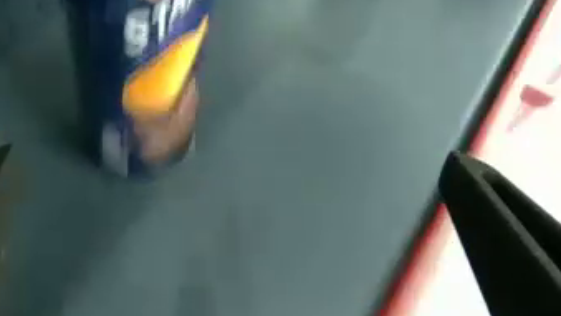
**Question:** Estimate the distance between the camera and pixel (363,166). [cm] Format: JSON
**Answer:** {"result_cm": 36.0}

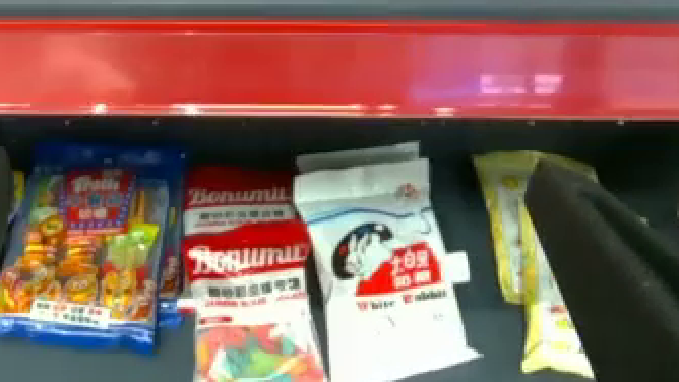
**Question:** Estimate the distance between the camera and the snack bags at (247,273). [cm] Format: JSON
**Answer:** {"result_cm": 62.1}

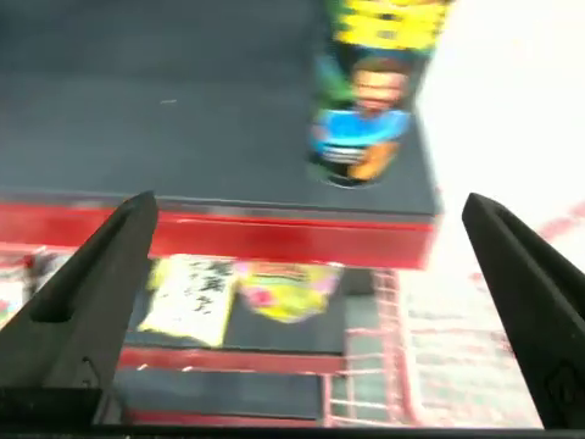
**Question:** Estimate the distance between the camera and the patterned can at (371,110). [cm] Format: JSON
**Answer:** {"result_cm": 23.6}

